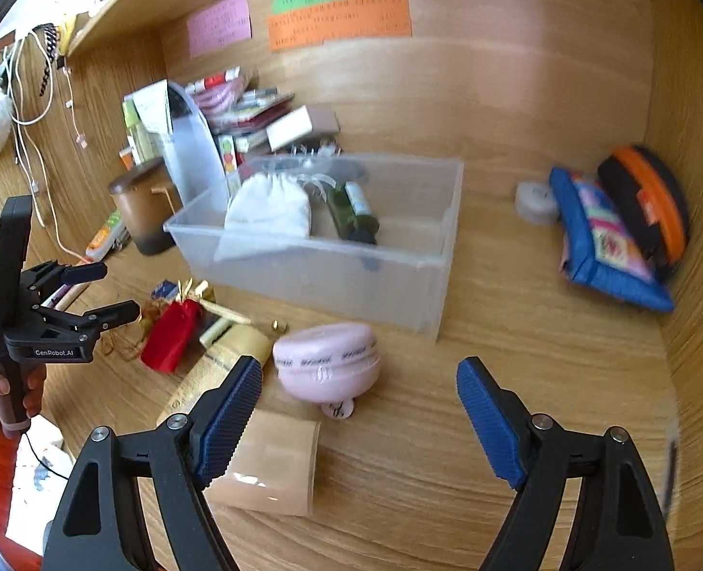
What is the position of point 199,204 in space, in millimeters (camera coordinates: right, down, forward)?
(-162, -86, 278)

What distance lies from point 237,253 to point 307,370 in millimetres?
128

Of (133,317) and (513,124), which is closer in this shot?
(133,317)

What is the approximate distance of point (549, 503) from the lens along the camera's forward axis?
39 millimetres

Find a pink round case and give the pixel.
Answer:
[327,362]

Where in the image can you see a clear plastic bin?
[425,254]

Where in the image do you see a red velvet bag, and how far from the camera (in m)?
(171, 334), 0.213 m

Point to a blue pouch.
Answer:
[603,245]

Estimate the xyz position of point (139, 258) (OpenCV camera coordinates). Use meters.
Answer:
(-0.306, -0.039, 0.348)

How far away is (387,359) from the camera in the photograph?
0.677 ft

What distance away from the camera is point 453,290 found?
24.7 centimetres

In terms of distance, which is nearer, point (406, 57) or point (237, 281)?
point (237, 281)

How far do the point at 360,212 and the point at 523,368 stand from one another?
0.628 ft

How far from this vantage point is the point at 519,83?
0.819 feet

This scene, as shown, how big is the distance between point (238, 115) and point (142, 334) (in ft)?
0.928

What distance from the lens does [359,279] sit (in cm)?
19.8

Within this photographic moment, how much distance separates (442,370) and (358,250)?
10.0 cm

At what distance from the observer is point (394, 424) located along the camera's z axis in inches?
6.73

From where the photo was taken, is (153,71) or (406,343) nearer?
(406,343)

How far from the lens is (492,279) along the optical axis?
0.251m

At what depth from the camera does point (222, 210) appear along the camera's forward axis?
30.8 cm

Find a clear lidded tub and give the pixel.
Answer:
(272,461)
